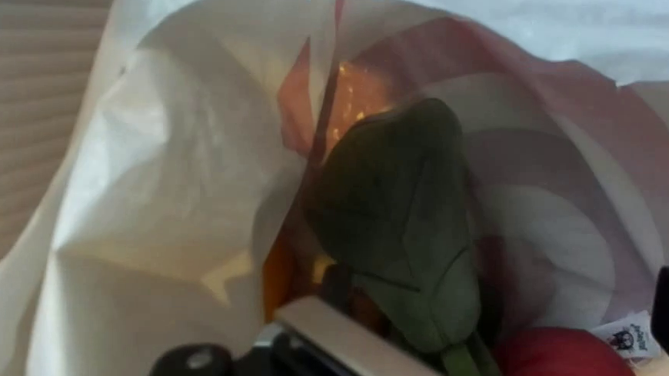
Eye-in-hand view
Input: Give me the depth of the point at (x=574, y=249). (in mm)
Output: Roughly 213 millimeters
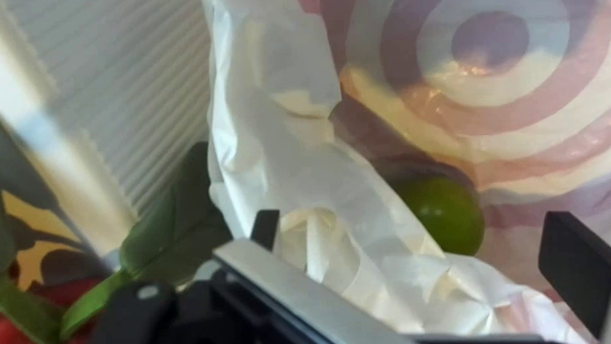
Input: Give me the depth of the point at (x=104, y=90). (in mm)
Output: Roughly 212 millimeters
